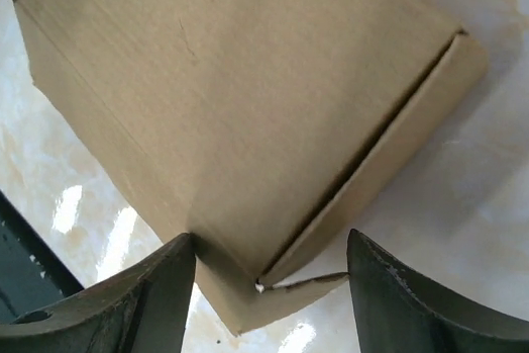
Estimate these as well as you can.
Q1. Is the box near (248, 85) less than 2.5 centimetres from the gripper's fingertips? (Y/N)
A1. N

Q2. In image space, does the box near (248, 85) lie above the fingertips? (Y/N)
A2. Y

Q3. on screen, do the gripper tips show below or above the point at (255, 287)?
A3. above

